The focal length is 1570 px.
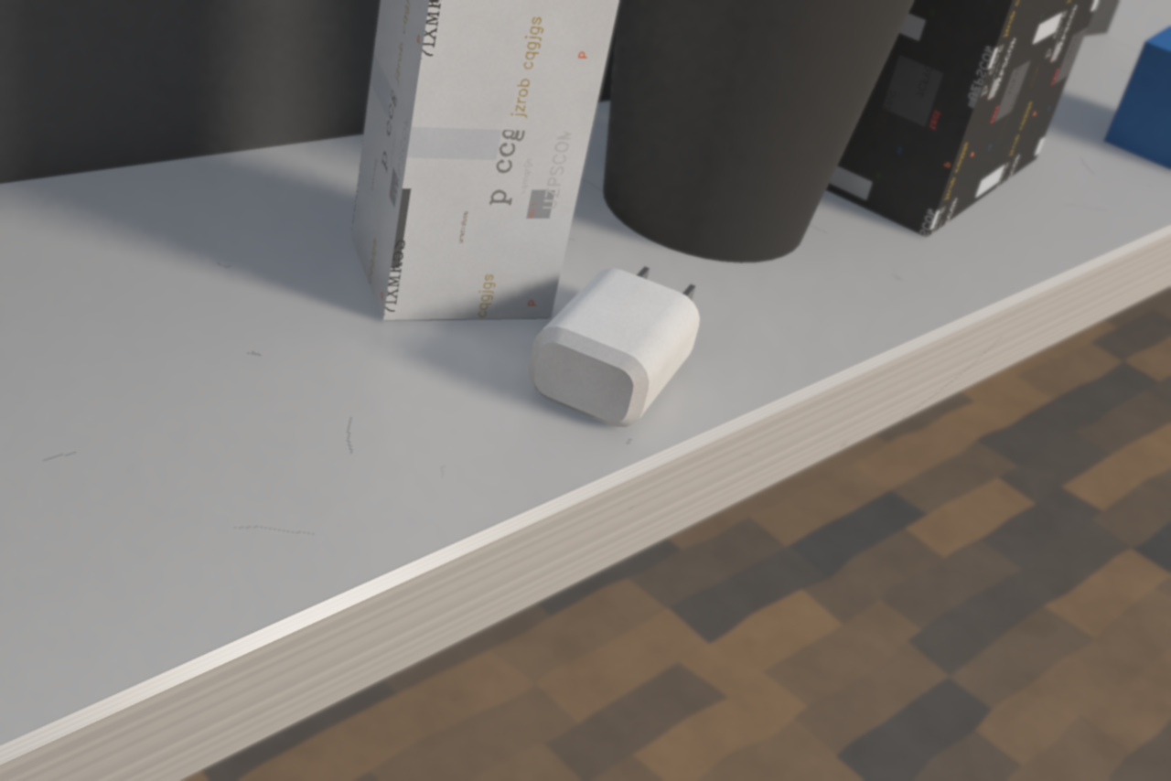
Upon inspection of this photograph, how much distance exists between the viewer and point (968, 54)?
44.5 cm

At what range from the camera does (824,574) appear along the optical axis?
1688 millimetres

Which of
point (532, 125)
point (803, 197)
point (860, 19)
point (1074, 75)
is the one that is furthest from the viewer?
point (1074, 75)

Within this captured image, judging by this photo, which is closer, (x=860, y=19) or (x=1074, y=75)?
(x=860, y=19)

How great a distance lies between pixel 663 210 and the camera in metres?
0.431

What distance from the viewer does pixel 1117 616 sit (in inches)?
67.98

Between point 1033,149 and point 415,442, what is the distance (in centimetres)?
28.3

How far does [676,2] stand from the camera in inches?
15.58

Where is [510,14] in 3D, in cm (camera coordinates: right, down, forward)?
(-1.6, -8.2, 34.1)

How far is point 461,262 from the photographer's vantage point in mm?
374

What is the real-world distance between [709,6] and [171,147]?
148 millimetres

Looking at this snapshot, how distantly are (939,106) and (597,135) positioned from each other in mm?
104

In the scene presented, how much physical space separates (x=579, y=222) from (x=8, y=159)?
0.150m

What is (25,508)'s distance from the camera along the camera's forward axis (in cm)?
30.0

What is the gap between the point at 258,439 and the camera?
1.087ft

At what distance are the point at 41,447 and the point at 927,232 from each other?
27.1 centimetres

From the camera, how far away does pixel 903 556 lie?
1.742 meters

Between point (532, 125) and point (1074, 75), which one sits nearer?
point (532, 125)

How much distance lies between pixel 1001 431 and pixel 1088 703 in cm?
48.2

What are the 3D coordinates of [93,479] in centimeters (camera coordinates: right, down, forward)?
(-9.7, 1.8, 31.1)

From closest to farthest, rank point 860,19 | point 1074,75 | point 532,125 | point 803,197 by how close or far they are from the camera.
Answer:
point 532,125
point 860,19
point 803,197
point 1074,75

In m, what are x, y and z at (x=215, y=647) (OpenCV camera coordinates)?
(-0.066, 0.046, 0.280)
